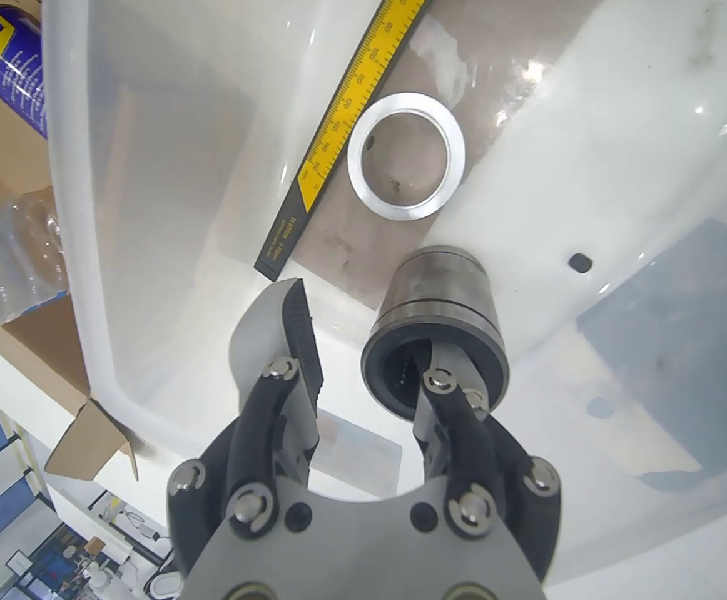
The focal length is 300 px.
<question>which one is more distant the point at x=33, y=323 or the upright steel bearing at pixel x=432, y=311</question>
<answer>The farther one is the point at x=33, y=323.</answer>
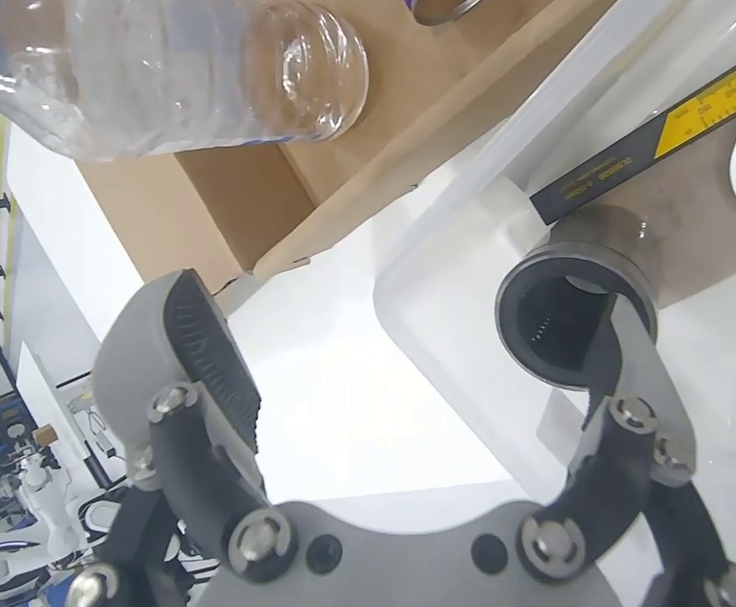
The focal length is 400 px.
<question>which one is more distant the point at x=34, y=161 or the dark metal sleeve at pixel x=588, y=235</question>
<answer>The farther one is the point at x=34, y=161.</answer>
